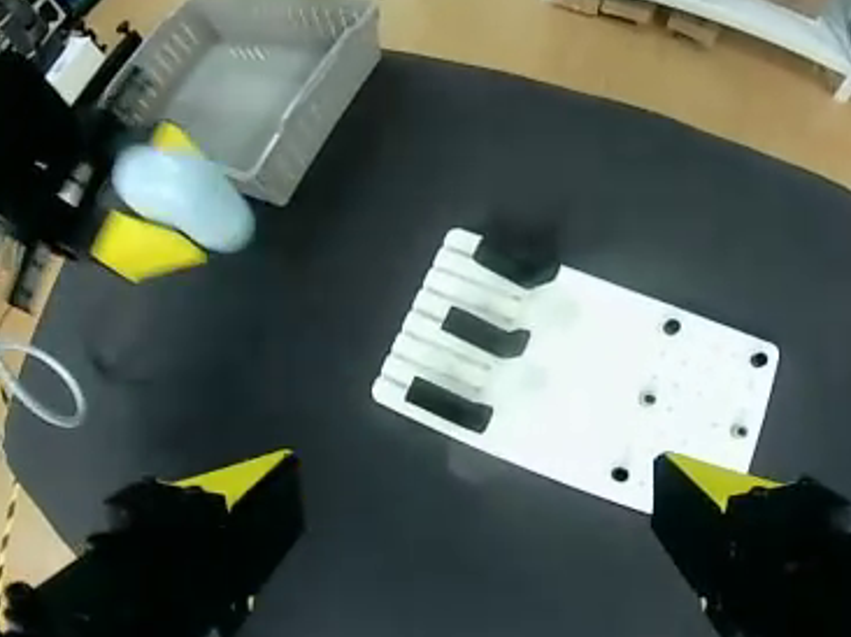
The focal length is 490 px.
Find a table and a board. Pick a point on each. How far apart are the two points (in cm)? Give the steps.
Table: pixel (319, 587), depth ≈ 32.2 cm
Board: pixel (677, 387), depth ≈ 35.4 cm
Gap in the image plane ≈ 32.4 cm
Depth gap = 35.4 - 32.2 = 3.2 cm
Straight-line distance = √(gap in the image plane² + depth gap²) = √(32.4² + 3.2²) = 32.6 cm
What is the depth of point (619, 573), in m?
0.314
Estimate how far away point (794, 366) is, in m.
0.354
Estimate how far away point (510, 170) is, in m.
0.437
